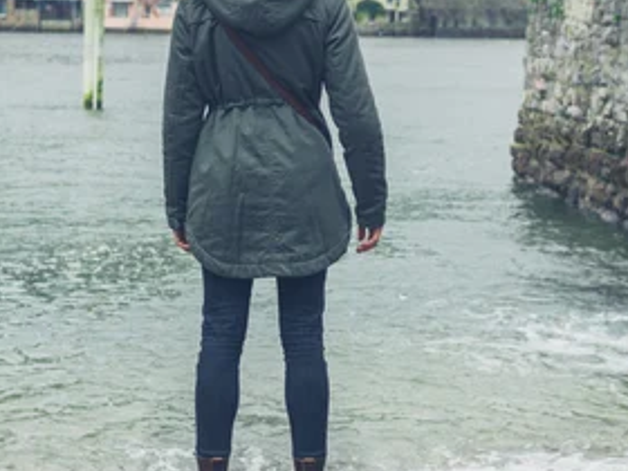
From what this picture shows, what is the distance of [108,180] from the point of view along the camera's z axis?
27.9 meters

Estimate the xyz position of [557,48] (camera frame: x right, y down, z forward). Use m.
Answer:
(3.34, -2.57, 25.42)

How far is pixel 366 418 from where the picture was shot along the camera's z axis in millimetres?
10250

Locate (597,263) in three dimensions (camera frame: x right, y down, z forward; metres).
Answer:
(2.75, 0.27, 18.07)

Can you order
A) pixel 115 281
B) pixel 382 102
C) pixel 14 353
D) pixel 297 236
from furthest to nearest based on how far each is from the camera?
pixel 382 102
pixel 115 281
pixel 14 353
pixel 297 236

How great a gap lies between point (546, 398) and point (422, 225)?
11.3 m

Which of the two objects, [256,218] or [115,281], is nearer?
[256,218]

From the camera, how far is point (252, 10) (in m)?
5.88

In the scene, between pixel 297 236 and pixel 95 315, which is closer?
pixel 297 236

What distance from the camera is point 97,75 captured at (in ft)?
160

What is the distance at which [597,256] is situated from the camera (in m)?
18.6

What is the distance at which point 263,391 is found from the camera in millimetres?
10927

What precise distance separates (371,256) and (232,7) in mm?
12593

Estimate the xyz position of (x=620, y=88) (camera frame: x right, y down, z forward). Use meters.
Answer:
(3.62, -1.74, 21.93)

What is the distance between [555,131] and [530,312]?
1107 cm

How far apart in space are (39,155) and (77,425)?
76.5 feet

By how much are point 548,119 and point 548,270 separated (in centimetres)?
857

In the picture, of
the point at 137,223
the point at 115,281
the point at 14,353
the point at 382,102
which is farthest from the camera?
the point at 382,102

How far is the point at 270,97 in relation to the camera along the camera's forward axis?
5.94 metres

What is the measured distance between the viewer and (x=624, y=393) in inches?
439

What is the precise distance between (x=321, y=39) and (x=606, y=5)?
17481 millimetres

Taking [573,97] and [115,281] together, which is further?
[573,97]

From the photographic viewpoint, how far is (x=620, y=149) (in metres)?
21.9
